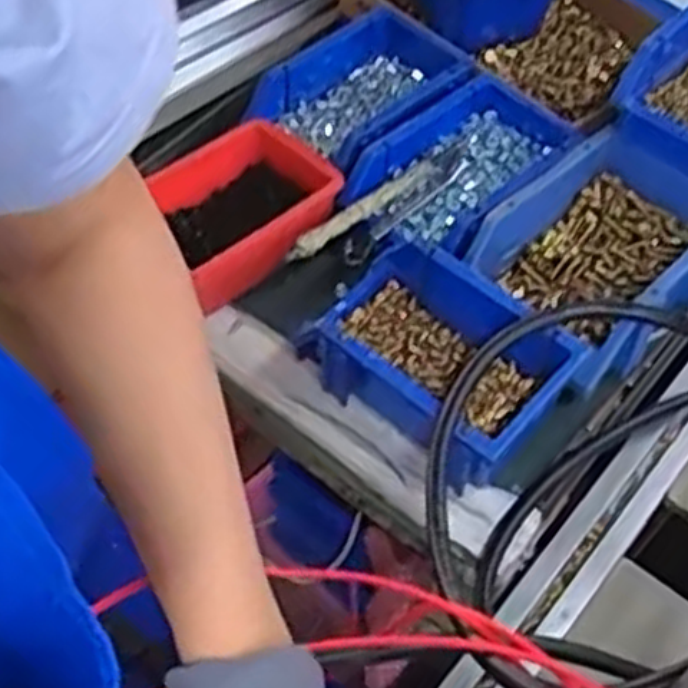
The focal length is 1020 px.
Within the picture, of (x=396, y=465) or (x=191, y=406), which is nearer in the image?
(x=191, y=406)

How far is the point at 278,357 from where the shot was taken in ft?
2.250

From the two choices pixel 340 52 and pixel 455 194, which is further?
pixel 340 52

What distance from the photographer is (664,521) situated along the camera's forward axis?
677 mm

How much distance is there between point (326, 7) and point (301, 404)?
1.422 feet

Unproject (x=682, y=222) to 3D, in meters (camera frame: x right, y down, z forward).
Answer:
(0.240, -0.086, 0.721)

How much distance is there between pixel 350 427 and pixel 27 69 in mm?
423

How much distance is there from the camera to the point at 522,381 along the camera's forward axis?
649mm

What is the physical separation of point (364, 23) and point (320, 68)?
5.3 centimetres

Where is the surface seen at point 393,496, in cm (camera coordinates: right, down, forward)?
(3.1, 9.4, 63.4)

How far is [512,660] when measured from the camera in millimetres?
444

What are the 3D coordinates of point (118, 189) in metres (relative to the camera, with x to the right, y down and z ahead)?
(-0.090, -0.062, 0.407)

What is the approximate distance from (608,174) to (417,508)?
0.950 feet

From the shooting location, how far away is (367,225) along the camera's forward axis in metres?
0.712

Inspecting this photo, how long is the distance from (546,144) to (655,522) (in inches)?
11.00

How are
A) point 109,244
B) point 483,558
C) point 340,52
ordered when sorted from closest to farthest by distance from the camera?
1. point 109,244
2. point 483,558
3. point 340,52

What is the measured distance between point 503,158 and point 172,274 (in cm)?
40.7

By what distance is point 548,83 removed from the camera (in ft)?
2.688

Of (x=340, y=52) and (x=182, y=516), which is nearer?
(x=182, y=516)

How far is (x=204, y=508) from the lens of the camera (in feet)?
1.338

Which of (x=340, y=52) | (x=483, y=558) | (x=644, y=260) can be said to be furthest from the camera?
(x=340, y=52)

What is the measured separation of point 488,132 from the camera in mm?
778

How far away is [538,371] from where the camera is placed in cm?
64.1
